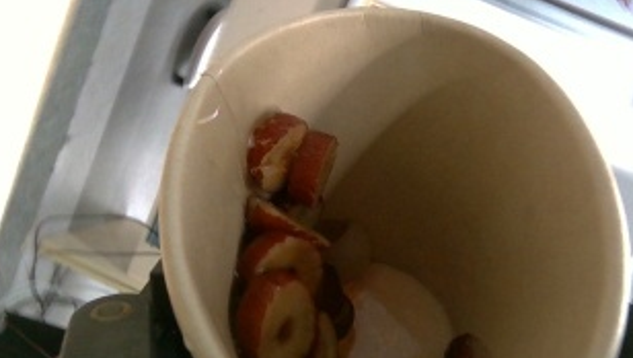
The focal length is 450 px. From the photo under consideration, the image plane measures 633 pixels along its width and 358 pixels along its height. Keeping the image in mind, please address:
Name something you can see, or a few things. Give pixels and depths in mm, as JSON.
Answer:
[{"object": "cup", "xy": [508, 208], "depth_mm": 101}]

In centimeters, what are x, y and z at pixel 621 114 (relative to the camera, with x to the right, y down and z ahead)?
(96.6, -20.5, 138.8)

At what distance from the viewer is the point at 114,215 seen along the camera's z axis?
1920mm

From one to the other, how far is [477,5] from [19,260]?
1.659 m

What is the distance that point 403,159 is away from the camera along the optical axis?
5.26 inches

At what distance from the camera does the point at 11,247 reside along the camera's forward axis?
140.6cm

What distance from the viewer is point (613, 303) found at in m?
0.066

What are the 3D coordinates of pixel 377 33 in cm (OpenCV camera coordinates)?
(1.4, -3.2, 10.0)

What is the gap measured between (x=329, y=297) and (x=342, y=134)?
46mm

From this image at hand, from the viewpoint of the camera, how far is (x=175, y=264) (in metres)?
0.067

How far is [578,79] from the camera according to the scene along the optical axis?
1.397 meters

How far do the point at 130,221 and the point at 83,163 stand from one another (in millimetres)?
517

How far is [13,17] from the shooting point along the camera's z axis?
365 millimetres

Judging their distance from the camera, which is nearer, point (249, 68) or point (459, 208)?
point (249, 68)

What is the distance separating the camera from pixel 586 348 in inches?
2.52

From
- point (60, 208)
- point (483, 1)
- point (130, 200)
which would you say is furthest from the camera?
point (130, 200)

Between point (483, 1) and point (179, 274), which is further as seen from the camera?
point (483, 1)

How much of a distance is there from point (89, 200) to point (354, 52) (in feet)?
5.985
